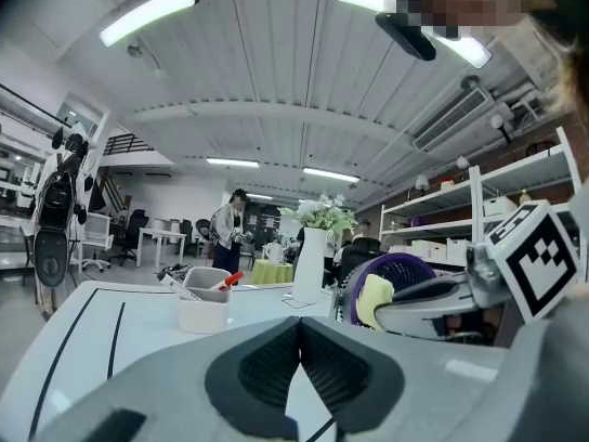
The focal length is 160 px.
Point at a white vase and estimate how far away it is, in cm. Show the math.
Pixel: (310, 268)
Endpoints: (297, 264), (323, 267)
Apparent size = √((323 − 297)² + (267 − 264)²) = 26 px
Real size ≈ 8.3 cm
Distance from the camera = focal length × real size / apparent size = 160 × 8.3 / 26 = 51.1 cm
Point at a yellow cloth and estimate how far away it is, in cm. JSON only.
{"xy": [266, 274], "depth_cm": 186.4}
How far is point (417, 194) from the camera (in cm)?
303.6
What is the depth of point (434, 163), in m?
2.443
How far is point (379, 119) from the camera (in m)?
1.926
